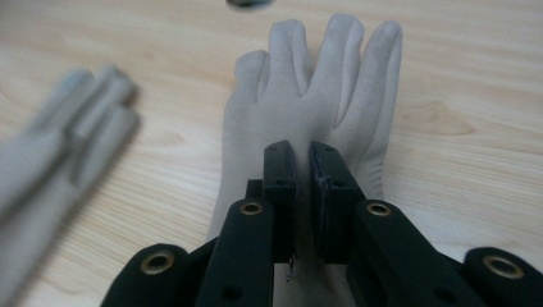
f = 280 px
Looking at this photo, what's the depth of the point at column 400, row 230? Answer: 5.9cm
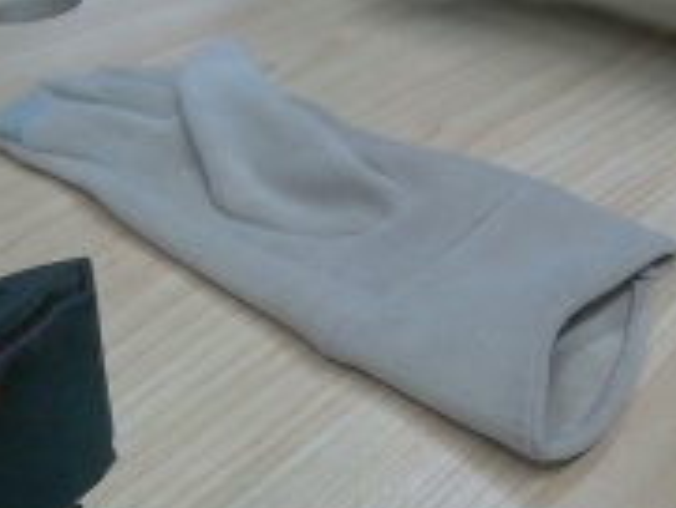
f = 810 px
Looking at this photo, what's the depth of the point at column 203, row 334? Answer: 20.7cm
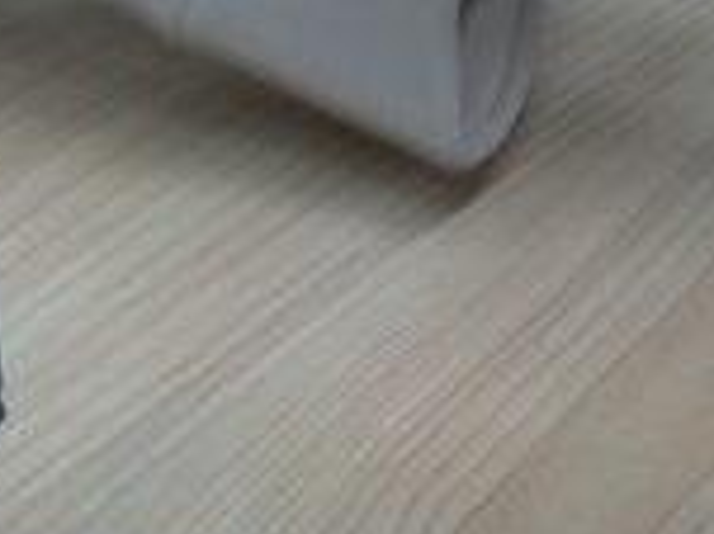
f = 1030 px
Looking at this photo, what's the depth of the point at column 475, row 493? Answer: 15.3cm
